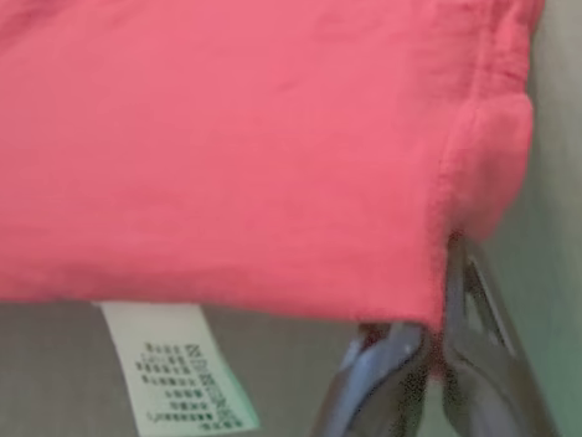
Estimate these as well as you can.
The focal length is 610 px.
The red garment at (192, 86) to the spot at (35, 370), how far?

4.3 inches

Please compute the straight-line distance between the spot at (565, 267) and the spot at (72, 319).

6.4 inches

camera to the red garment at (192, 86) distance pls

9.2 inches

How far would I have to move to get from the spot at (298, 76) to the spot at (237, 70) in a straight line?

1.1 inches

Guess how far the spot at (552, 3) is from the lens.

8.2 inches

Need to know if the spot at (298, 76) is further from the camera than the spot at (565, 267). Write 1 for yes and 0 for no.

1

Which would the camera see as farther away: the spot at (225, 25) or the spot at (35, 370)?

the spot at (225, 25)

